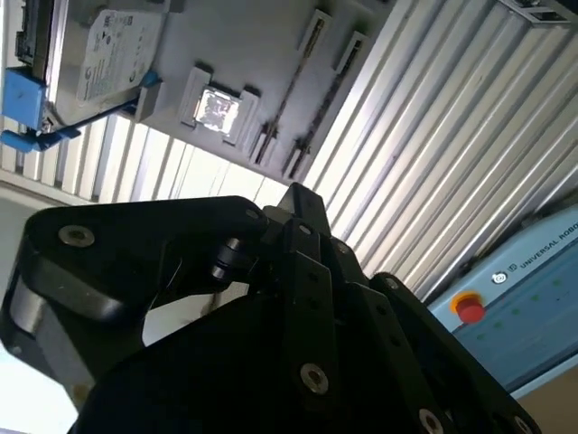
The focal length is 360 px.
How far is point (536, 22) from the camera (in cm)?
29.5
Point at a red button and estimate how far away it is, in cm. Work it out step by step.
Pixel: (470, 309)
Edge pixels: (464, 298), (476, 322)
Size in pixels = √((476 - 464)² + (322 - 298)²) = 27 px
True size ≈ 3.0 cm
Distance from the camera = focal length · true size / size in pixels = 360 · 3.0 / 27 = 40.0 cm
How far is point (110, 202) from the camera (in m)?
0.41
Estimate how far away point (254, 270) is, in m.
0.11
